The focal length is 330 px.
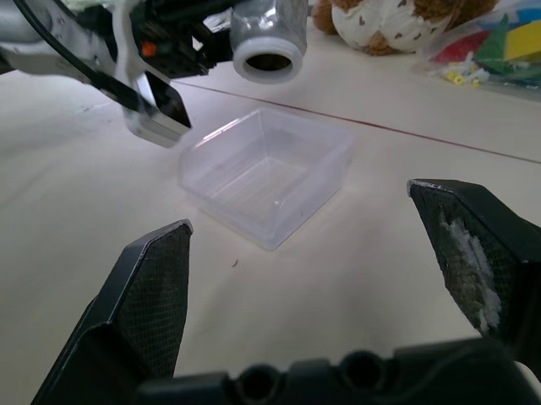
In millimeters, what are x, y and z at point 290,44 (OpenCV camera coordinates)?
(14, -94, 198)

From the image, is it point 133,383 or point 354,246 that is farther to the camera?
point 354,246

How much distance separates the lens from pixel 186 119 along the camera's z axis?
0.820 feet

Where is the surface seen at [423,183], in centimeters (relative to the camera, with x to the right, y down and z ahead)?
(4.5, -0.5, 9.5)

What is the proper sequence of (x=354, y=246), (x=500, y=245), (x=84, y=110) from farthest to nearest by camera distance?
1. (x=84, y=110)
2. (x=354, y=246)
3. (x=500, y=245)

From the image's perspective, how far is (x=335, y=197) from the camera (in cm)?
24.4

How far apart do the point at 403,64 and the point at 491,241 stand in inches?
17.88

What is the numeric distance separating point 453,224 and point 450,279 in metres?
0.014

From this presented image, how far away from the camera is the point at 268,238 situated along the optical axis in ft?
0.691

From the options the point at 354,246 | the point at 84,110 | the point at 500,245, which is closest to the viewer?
the point at 500,245

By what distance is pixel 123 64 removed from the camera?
22.2 cm

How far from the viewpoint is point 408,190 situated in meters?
0.106

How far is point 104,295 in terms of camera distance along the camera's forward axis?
0.213 ft

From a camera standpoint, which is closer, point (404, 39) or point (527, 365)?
point (527, 365)

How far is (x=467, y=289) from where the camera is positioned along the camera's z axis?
73mm

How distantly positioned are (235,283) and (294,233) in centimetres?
5.3

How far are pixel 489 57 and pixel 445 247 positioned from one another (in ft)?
1.213

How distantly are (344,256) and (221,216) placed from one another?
0.084 metres

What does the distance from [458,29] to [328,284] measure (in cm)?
36.6

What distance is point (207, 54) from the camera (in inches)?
9.91

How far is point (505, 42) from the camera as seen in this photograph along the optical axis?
1.112 feet

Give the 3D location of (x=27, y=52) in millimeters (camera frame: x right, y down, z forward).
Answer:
(-156, -98, 215)

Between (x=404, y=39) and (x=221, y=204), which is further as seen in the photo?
(x=404, y=39)
